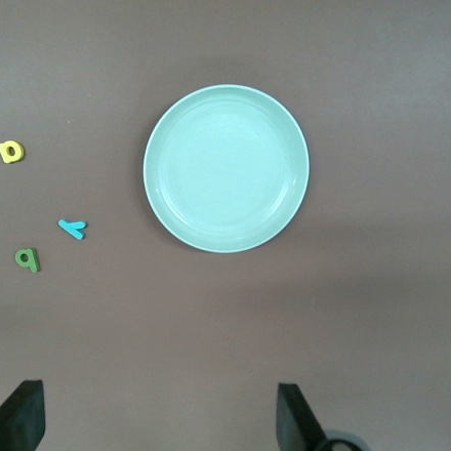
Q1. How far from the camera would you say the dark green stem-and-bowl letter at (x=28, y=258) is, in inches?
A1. 20.5 inches, roughly.

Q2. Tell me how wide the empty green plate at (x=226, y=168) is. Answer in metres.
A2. That'd be about 0.199 metres.

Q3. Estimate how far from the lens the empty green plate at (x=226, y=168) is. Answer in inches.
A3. Somewhere near 19.4 inches.

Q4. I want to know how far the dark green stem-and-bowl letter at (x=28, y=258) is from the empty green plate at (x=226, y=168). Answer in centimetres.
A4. Roughly 28.2 centimetres in a straight line.

